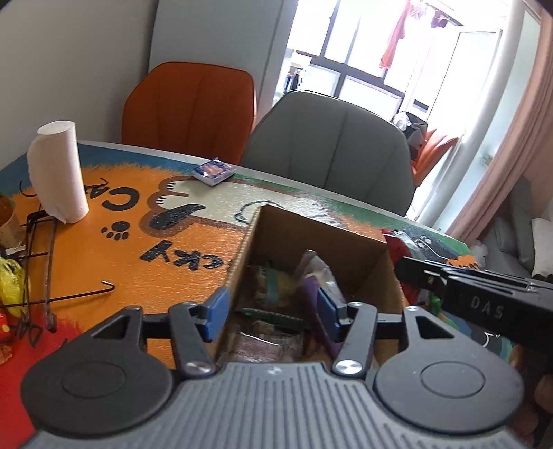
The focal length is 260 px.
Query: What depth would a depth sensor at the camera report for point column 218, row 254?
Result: Around 1.1 feet.
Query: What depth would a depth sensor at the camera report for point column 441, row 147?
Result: Around 5.0 feet.
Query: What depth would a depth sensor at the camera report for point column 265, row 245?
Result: Around 1.0 feet.
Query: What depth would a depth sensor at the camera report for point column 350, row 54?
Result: Around 7.9 feet.
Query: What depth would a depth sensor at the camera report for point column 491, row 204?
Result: Around 4.7 feet.
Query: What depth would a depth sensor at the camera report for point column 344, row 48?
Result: Around 7.9 feet.
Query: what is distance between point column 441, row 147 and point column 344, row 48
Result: Around 5.9 feet.
